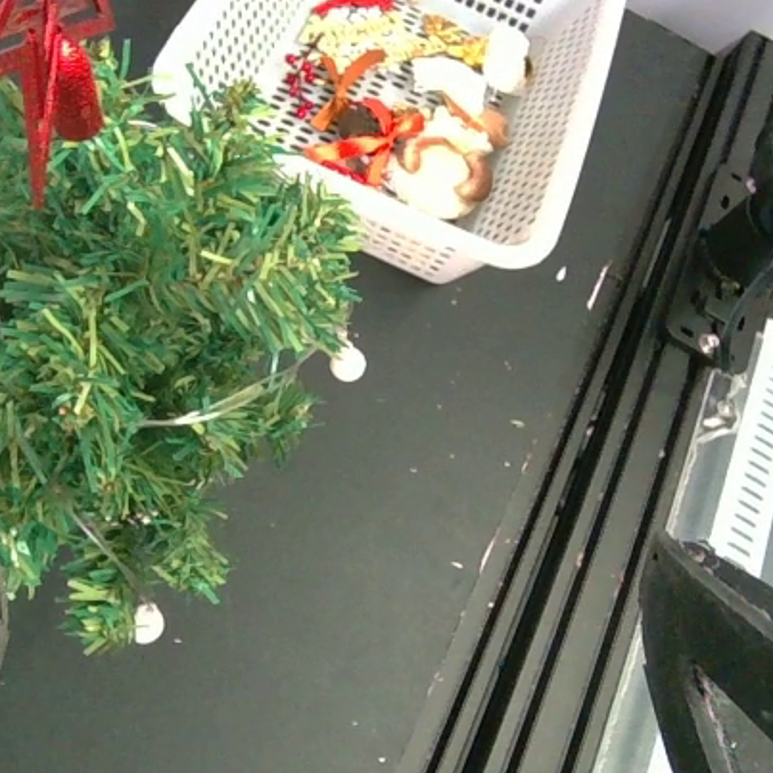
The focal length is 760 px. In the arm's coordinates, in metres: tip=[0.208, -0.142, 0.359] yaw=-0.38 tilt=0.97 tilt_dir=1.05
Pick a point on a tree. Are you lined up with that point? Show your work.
Tree: at (91, 355)
Going straight down, the gripper lands at: (205, 700)
Offset right in the picture ≈ -0.049 m
Offset up in the picture ≈ 0.077 m
Picture right, in the arm's axes = (cos(yaw), sin(yaw)) = (cos(-0.38), sin(-0.38)) = (0.929, -0.371)
Picture up, in the arm's axes = (-sin(yaw), cos(yaw)) = (0.371, 0.929)
Move = offset right × picture right + offset up × picture up = -0.049 × (0.929, -0.371) + 0.077 × (0.371, 0.929) = (-0.017, 0.090) m
Goal = tip + move = (0.208, -0.142) + (-0.017, 0.090) = (0.191, -0.052) m
Length of the move = √((-0.017)² + 0.090²) = 0.092 m
Lined up (within 0.02 m)? 0.092 ≥ 0.02, so no
